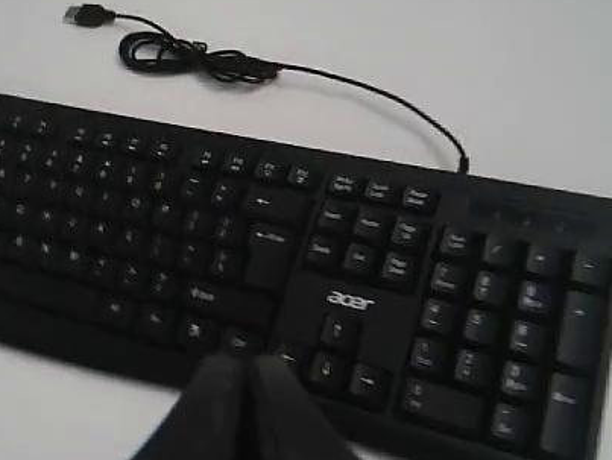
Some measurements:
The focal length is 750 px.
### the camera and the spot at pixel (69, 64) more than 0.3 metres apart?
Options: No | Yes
Yes

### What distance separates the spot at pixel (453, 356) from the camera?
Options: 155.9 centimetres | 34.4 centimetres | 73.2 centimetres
34.4 centimetres

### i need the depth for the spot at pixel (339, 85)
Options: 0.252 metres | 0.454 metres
0.454 metres

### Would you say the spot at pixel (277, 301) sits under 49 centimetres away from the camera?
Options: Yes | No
Yes

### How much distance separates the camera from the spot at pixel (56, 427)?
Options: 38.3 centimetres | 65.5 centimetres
38.3 centimetres

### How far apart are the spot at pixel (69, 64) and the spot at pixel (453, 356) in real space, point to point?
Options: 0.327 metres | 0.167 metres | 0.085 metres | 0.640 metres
0.327 metres

